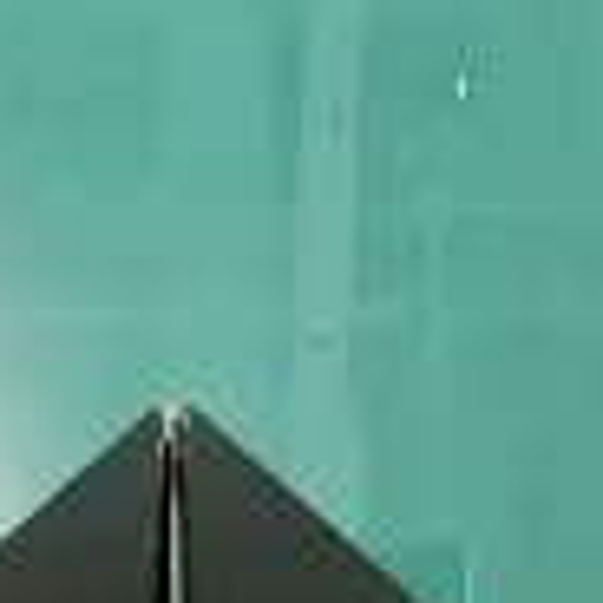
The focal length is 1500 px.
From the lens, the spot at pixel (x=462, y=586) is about 49.4 centimeters away.
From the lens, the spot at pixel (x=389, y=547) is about 49.7 centimeters away.
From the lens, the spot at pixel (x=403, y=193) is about 53.2 centimeters away.
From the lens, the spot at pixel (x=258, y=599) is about 12.4 centimeters away.
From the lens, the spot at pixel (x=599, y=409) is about 51.0 centimeters away.
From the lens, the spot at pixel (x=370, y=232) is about 52.7 centimeters away.
